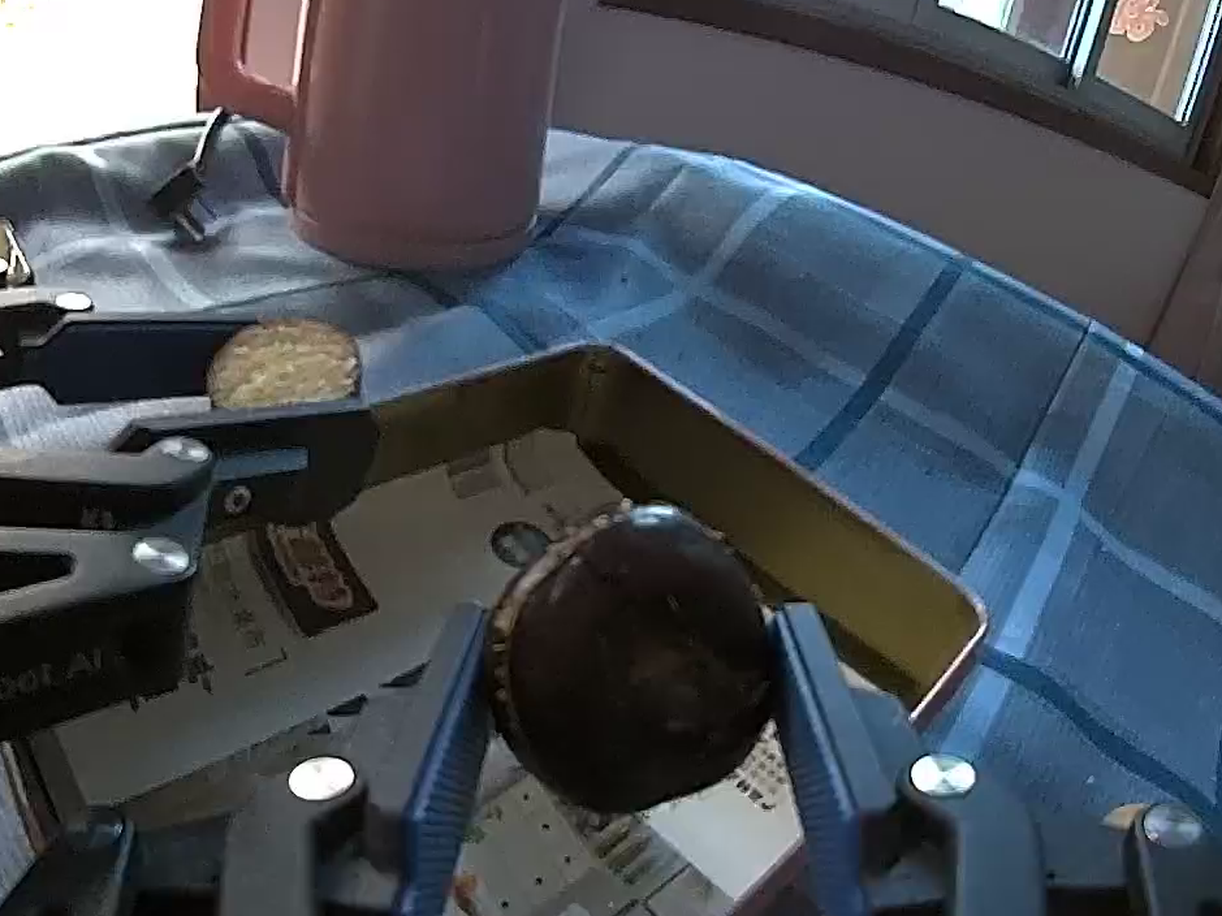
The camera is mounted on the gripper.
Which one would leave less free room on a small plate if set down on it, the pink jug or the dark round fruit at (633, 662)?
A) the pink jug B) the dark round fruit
A) the pink jug
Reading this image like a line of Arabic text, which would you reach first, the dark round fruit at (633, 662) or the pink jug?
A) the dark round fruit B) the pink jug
A) the dark round fruit
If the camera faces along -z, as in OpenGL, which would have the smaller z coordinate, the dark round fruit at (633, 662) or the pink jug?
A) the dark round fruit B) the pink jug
B) the pink jug
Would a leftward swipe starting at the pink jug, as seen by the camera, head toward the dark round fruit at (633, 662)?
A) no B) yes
A) no
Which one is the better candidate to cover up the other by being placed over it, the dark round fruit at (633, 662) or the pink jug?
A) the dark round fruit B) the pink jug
B) the pink jug
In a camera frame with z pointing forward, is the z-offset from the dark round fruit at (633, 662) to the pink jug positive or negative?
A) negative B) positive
B) positive
